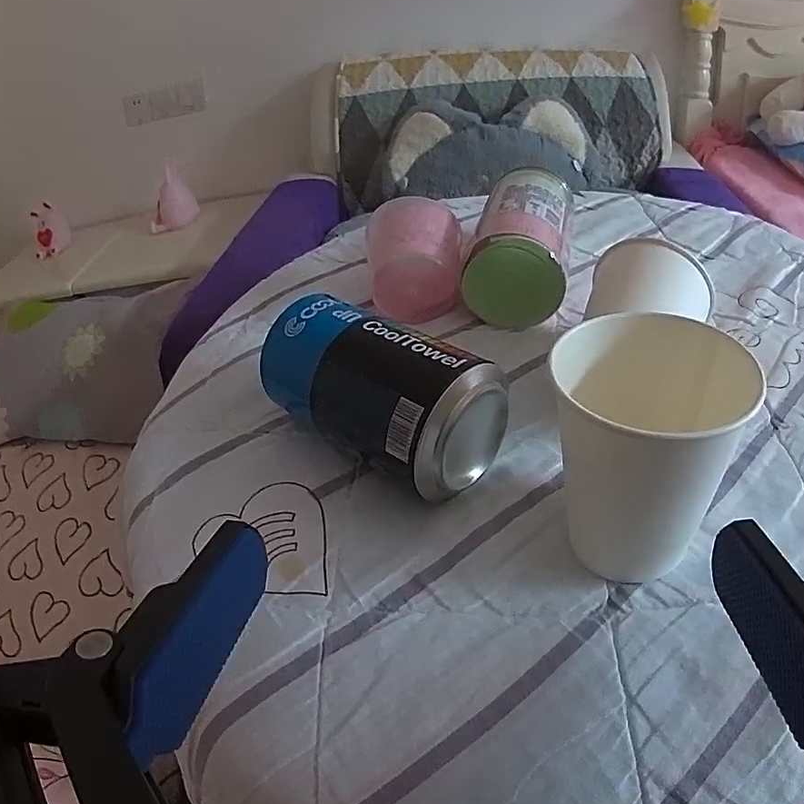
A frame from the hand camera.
Taking depth into account, what's the distance between the round striped cushion at (481,678) and the pink cup at (412,255)?
Answer:
Around 9.4 inches
What's the distance to the green-lidded jar at (521,251) from the camera position?
Answer:
Around 12.6 inches
Which is further into the scene, the blue-black CoolTowel can at (385,396) or the round striped cushion at (481,678)?
Answer:
The blue-black CoolTowel can
Pick the nearer of the white paper cup at (649,446) and the nightstand at (116,260).
Answer:
The white paper cup
How about the blue-black CoolTowel can at (385,396), does it exceed 1 inch across?
Answer:
Yes
